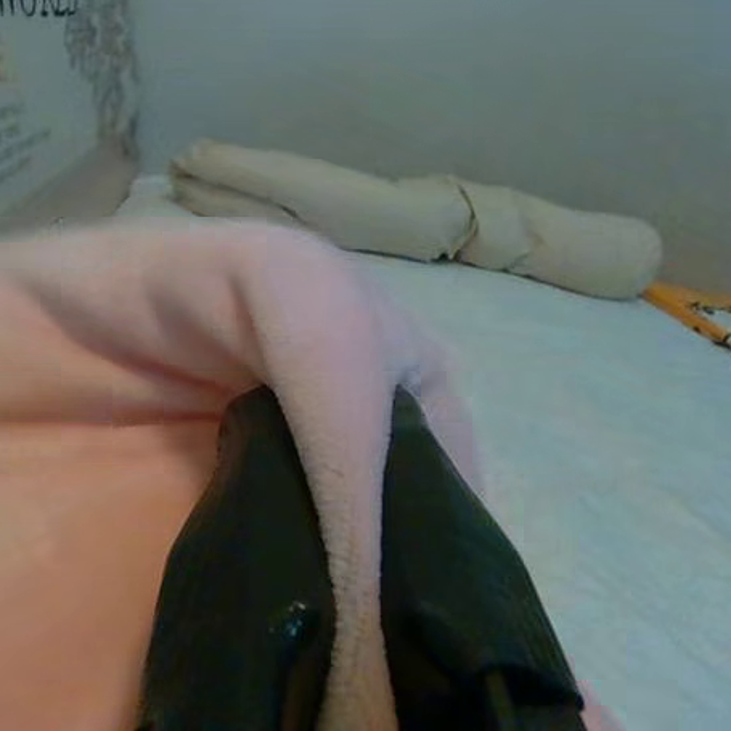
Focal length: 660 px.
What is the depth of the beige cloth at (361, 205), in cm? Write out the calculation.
True size ≈ 84.7 cm
Opposite edges: (172, 169), (659, 262)
Size in pixels = √((659 − 172)² + (262 − 169)²) = 496 px
Depth = focal length × true size ÷ size in pixels = 660 × 84.7 ÷ 496 = 112.7 cm
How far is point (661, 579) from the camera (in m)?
0.480
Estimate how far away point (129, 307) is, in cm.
10.4
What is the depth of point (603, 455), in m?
0.633
